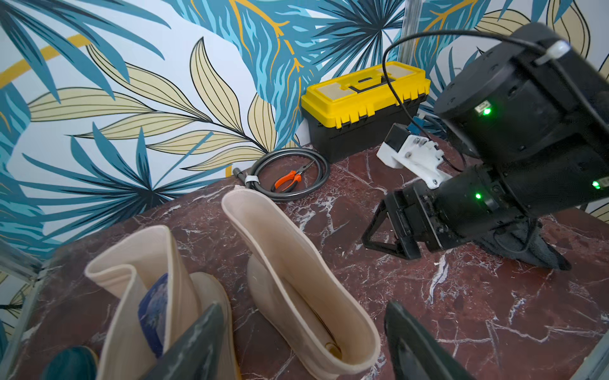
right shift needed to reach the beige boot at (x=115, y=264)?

No.

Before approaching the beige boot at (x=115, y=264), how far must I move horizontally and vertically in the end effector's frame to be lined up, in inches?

Move the gripper 6 inches left and 2 inches down.

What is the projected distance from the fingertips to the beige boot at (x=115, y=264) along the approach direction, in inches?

3 inches or so.

